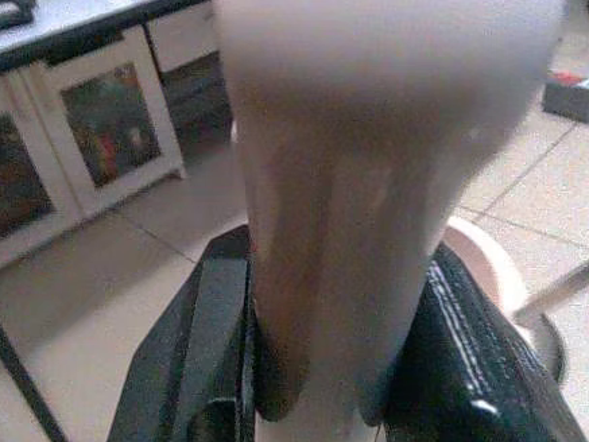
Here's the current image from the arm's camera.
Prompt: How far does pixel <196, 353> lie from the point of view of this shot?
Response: 6.6 centimeters

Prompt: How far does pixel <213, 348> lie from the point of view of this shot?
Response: 6.6 centimeters

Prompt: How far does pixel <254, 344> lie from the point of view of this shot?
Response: 6.9 centimeters

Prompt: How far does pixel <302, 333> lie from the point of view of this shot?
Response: 6.2 centimeters

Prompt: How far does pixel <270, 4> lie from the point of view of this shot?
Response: 5.1 centimeters

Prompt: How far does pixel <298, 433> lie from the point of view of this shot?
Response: 7.9 centimeters

